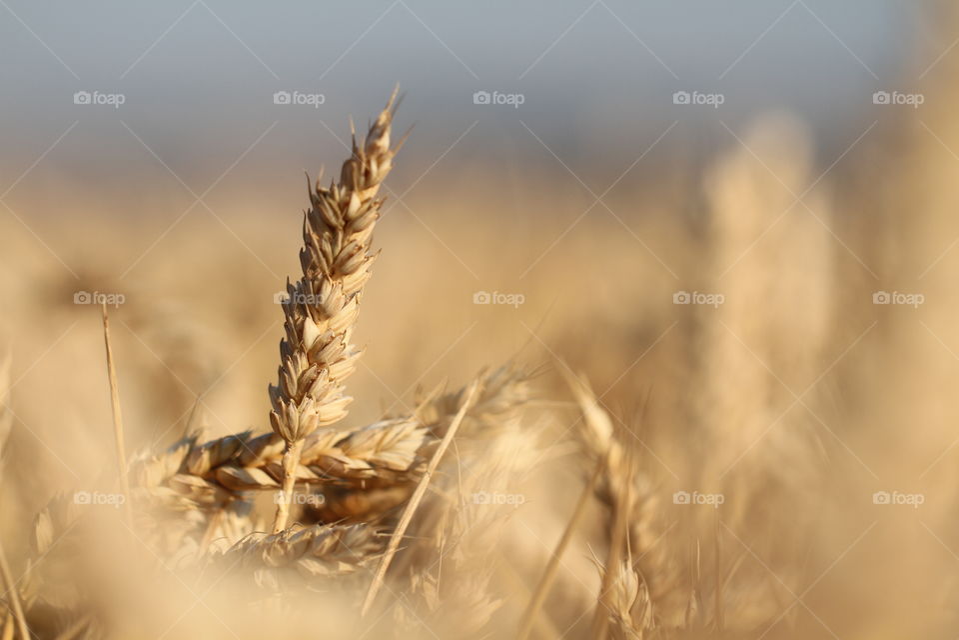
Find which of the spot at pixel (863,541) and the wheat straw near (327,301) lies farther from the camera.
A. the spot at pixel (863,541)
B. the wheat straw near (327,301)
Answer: A
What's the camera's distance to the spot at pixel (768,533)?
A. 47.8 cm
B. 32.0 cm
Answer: B
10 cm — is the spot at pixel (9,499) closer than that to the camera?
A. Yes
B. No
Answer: B
